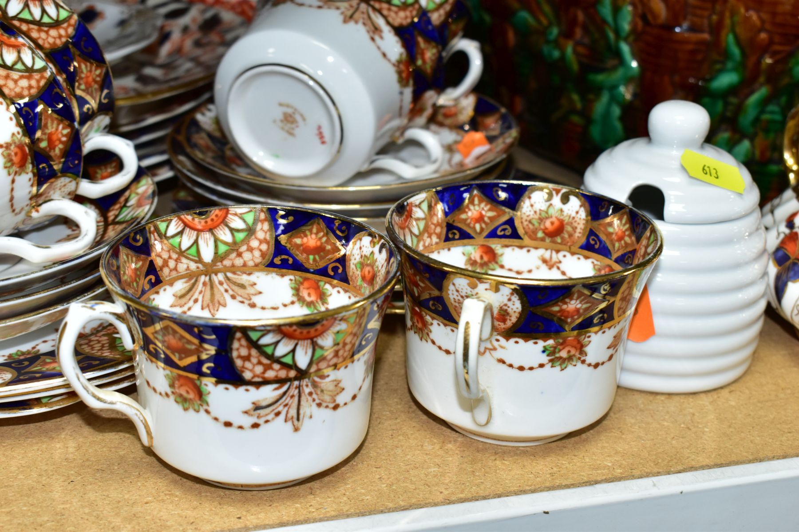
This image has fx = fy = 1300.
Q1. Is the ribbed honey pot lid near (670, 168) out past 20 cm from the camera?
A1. yes

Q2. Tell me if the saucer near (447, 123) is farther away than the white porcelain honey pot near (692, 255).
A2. yes

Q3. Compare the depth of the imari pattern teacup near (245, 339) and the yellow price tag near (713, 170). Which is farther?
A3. the yellow price tag

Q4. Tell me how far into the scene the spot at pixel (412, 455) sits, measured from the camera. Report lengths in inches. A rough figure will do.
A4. 17 in

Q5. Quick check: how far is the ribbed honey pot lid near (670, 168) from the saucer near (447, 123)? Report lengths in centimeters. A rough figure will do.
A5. 16 cm

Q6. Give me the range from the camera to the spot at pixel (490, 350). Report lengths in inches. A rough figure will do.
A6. 16 in

